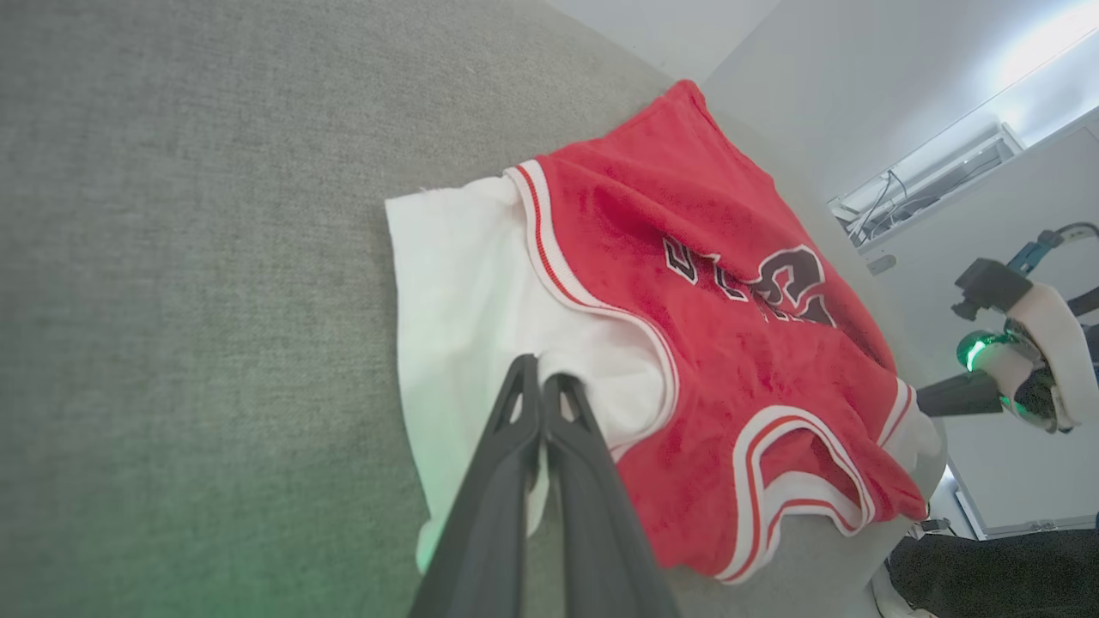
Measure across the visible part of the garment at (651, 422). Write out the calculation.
Physical size ~ 18.4 cm
Edge pixels: (557, 151), (704, 574)
Size in pixels = sqrt((704 - 557)**2 + (574 - 151)**2) = 448 px
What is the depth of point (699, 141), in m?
0.298
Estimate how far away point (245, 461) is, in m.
0.098
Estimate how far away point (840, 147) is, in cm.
111.6
